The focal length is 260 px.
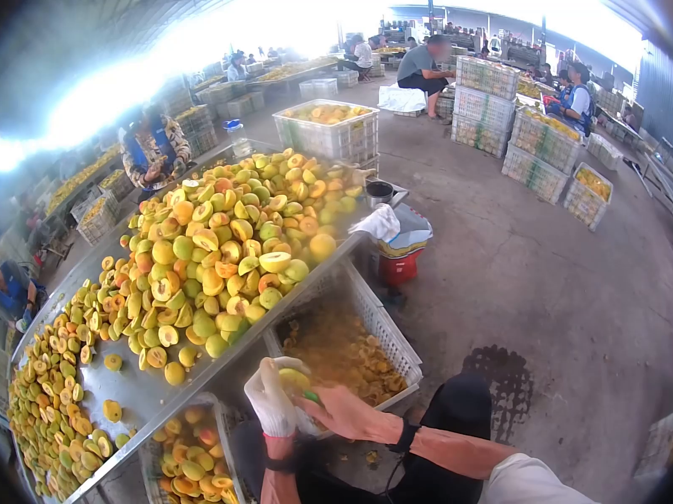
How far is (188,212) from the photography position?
2.215ft

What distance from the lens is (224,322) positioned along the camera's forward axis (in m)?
0.550

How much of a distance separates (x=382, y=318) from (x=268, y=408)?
0.538 m

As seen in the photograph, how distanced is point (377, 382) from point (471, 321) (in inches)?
21.26

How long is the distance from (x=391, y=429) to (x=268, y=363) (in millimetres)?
210

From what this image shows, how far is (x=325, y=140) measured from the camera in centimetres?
116.4

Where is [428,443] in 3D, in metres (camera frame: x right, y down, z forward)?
(0.133, 0.279, 0.282)

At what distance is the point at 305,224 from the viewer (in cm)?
81.1

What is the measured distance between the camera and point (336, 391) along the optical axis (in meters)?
0.359

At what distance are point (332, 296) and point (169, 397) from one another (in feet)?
2.582

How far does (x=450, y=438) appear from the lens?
0.280 metres

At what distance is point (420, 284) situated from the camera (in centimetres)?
122.3

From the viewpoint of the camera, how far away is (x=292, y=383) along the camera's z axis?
1.138 feet

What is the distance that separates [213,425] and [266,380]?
1.507ft

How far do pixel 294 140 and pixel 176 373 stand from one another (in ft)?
4.358

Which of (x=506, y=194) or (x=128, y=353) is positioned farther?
(x=506, y=194)

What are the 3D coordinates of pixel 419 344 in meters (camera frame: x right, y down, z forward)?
(0.358, 0.402, 1.029)

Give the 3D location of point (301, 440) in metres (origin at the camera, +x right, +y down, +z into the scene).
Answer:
(-0.062, 0.327, 0.358)

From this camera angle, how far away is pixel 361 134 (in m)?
1.287
